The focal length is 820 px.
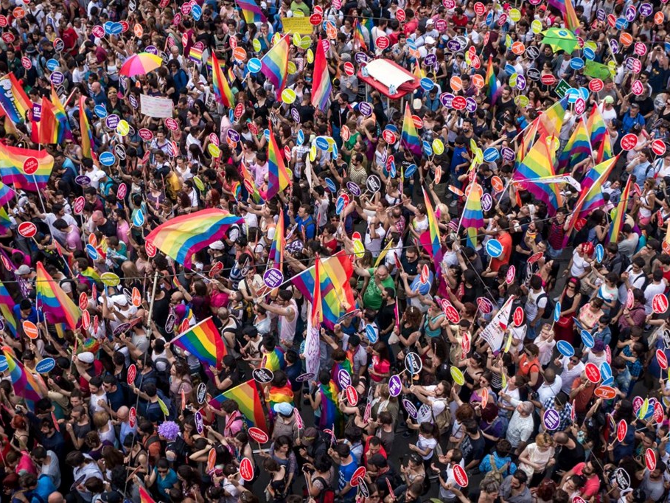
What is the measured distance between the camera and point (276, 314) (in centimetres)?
1004

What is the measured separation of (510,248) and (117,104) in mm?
7963

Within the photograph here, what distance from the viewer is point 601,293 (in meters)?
10.2

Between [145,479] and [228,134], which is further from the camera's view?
[228,134]

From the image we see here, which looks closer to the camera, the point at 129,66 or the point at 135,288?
the point at 135,288

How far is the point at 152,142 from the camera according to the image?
1302cm

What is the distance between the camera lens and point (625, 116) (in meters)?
14.0

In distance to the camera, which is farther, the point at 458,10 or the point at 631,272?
the point at 458,10

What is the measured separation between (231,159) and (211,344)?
4.80 m

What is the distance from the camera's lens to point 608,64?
14759 millimetres

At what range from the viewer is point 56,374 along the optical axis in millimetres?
9360

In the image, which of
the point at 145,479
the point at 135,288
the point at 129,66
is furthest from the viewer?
the point at 129,66

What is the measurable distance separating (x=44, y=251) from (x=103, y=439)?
161 inches

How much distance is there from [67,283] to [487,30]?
9812 millimetres

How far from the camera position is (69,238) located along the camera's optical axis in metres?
11.6

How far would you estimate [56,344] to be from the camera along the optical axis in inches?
391

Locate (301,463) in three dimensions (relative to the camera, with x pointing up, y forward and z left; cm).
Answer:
(-225, 866, 36)

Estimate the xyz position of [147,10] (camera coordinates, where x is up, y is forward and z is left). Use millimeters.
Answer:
(5095, 17203, 3964)

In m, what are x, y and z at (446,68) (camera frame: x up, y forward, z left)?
(3.47, 15.52, -2.10)

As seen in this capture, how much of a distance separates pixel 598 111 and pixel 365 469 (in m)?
7.33

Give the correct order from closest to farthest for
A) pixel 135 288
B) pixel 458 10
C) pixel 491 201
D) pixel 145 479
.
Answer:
pixel 145 479, pixel 135 288, pixel 491 201, pixel 458 10

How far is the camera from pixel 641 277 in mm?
10270

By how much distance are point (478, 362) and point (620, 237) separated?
3.42 meters
